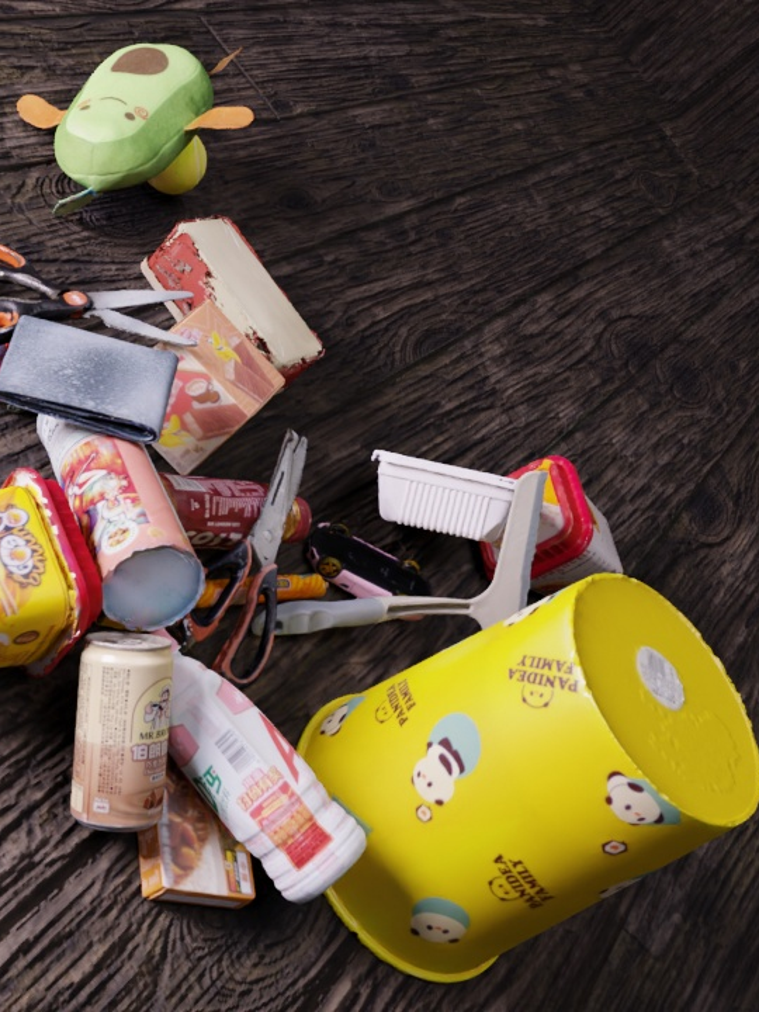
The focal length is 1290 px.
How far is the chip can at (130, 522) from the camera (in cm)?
89.0
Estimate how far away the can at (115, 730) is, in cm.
80.7
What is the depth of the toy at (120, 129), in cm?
117.3
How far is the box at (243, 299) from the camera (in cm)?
117.4
